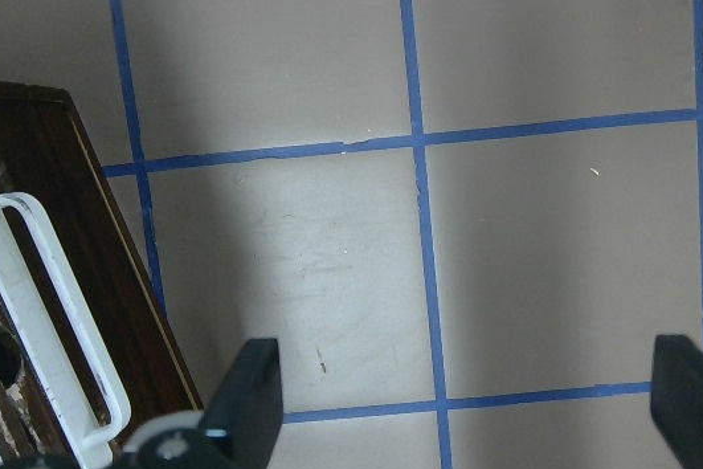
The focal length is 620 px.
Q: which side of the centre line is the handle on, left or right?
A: left
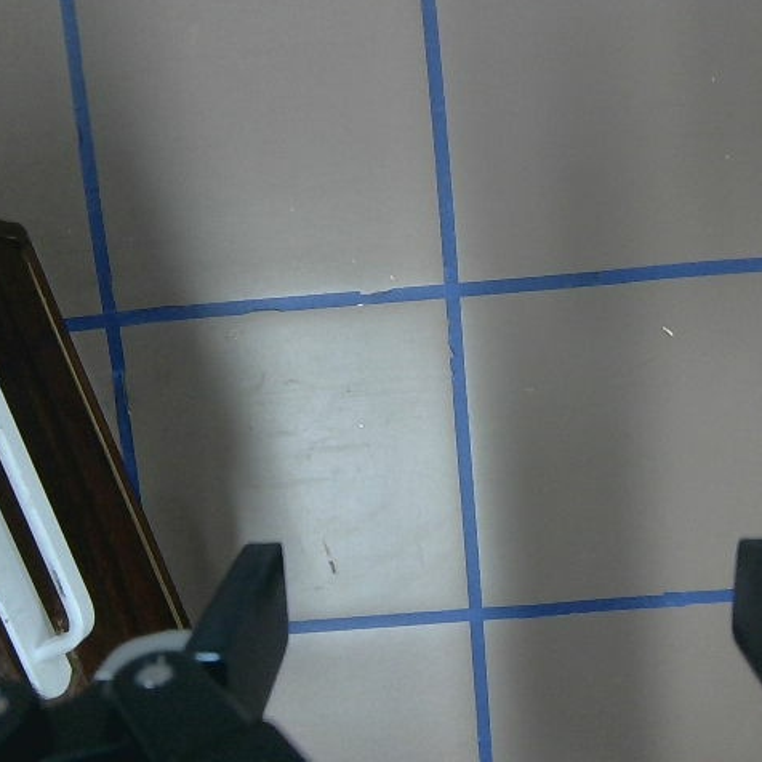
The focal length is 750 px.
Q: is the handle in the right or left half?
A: left
